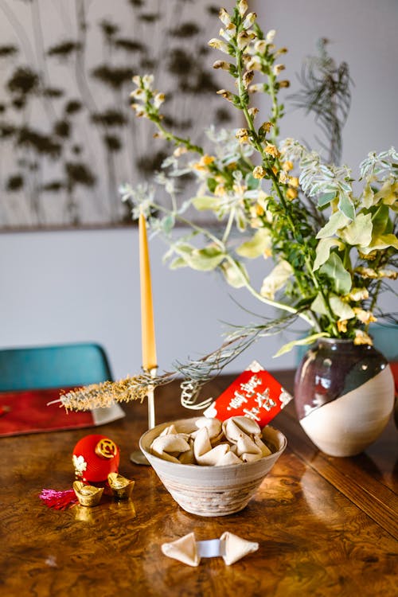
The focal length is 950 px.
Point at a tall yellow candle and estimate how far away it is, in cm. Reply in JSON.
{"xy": [146, 301], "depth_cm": 119.9}
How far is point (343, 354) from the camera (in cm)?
120.2
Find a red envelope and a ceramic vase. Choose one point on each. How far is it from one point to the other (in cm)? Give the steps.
Red envelope: pixel (251, 397), depth ≈ 116.6 cm
Ceramic vase: pixel (343, 396), depth ≈ 119.0 cm
Difference across the image ≈ 11.7 cm
Depth difference = 119.0 − 116.6 = 2.4 cm
Distance = √(difference across the image² + depth difference²) = √(11.7² + 2.4²) = 11.9 cm
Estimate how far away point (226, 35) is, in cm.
107.8
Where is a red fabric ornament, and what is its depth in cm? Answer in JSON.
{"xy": [95, 458], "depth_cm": 114.9}
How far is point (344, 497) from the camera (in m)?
1.127
